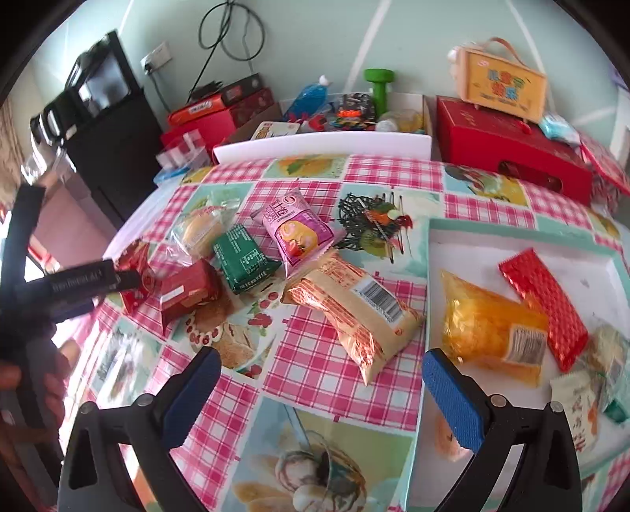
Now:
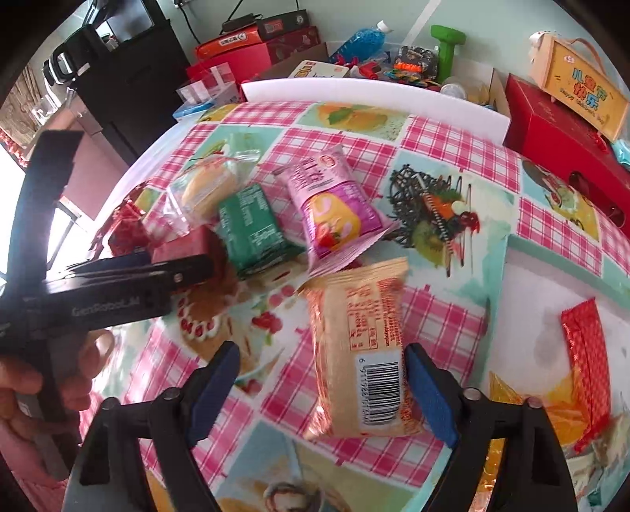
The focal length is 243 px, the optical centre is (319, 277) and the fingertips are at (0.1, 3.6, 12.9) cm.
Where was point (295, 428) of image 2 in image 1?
[293, 397]
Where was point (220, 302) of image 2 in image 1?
[221, 314]
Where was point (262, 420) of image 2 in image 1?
[266, 396]
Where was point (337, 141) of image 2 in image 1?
[296, 185]
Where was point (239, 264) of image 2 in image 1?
[234, 280]
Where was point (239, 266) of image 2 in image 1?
[234, 282]
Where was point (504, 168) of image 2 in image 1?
[429, 176]
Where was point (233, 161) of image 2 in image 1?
[219, 209]
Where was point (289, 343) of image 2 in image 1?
[279, 331]
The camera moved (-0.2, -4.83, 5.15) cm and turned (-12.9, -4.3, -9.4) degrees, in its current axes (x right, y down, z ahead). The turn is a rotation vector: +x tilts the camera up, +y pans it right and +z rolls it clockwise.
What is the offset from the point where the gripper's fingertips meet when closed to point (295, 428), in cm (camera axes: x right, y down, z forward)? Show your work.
In image 1: (293, 397)
Lens distortion: too large to triangulate
Depth by eye ≈ 13.2 cm
Right of the camera ≈ -1.5 cm
Down from the camera ≈ 9.5 cm
Offset = (right, down, depth) − fingertips = (-1.5, 9.5, 13.2) − (0.1, 3.6, 12.9) = (-1.6, 5.9, 0.3) cm
Between the fingers? no
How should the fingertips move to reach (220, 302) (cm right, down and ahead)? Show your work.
In image 1: (221, 314)
Lens distortion: small
With the camera's turn undone = (221, 314) rotated by (12.9, 4.3, 9.4) degrees = (242, 244)
Disparity in y = 244 − 302 = -58 px
Pixels from centre = 244 − 277 = -33 px
Depth = (focal length × move down − pixels from centre × move ahead) ÷ disparity = (243 × (-4.83) − (-33) × 5.15) ÷ (-58) = (-1173.69 − (-169.95)) ÷ (-58) = -1003.74 ÷ (-58) = 17.3 cm
Right of the camera ≈ -7.4 cm
Down from the camera ≈ 1.8 cm
Offset = (right, down, depth) − fingertips = (-7.4, 1.8, 17.3) − (0.1, 3.6, 12.9) = (-7.5, -1.8, 4.4) cm
Between the fingers? no
